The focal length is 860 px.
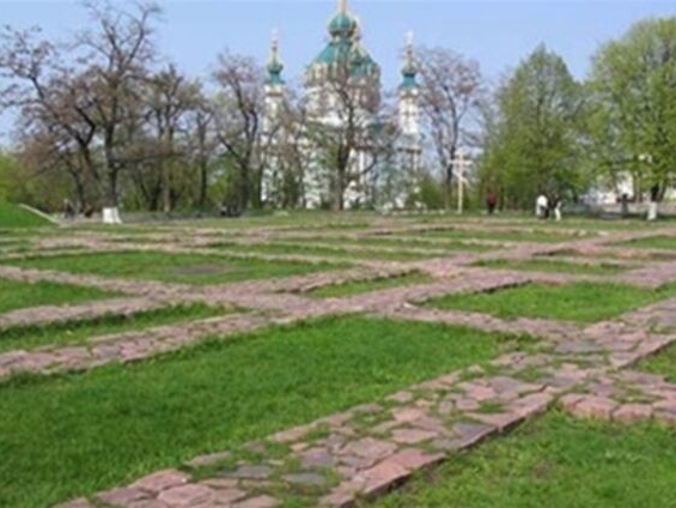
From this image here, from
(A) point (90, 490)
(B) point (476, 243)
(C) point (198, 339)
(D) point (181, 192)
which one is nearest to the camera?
(A) point (90, 490)

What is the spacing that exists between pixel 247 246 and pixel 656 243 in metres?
8.53

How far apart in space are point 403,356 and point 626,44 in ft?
114

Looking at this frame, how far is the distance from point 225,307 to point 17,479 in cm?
485

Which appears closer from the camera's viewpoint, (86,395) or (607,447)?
(607,447)

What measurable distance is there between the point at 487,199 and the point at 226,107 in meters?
14.8

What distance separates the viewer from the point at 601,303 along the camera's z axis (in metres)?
8.92

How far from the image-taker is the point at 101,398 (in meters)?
5.00

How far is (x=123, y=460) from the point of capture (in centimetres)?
397

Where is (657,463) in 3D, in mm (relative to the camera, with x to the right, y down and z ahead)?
(1458, 953, 3965)

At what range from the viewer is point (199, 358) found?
614 centimetres

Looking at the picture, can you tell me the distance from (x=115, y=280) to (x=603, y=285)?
600cm

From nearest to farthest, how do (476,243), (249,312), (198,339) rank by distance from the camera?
(198,339) < (249,312) < (476,243)

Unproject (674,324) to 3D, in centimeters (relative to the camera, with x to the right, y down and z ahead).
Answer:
(290, 60, 748)

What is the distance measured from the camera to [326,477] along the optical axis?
3.63 m

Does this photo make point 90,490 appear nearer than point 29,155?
Yes

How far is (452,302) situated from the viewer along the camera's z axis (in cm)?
897

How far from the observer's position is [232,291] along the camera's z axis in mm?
9670

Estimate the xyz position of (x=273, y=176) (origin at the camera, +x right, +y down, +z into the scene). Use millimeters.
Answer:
(-3899, -4656, 52038)

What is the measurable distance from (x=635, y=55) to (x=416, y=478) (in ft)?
121

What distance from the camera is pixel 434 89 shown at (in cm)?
4421

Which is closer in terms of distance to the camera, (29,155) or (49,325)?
(49,325)

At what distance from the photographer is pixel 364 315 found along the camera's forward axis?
806 cm
